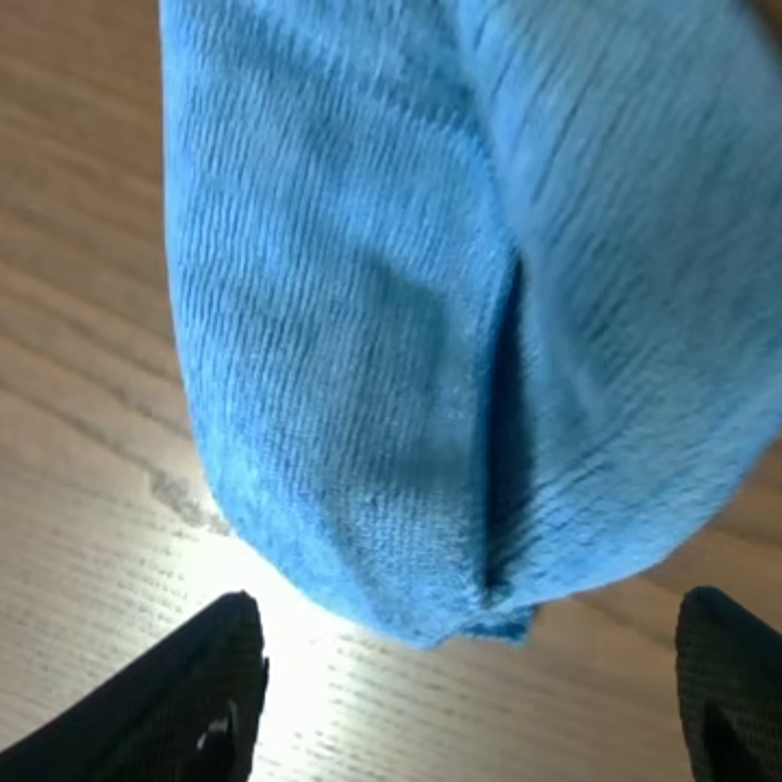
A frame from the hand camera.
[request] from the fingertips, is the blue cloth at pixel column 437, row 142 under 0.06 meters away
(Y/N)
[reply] N.
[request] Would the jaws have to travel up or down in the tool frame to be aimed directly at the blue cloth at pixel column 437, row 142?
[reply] Up.
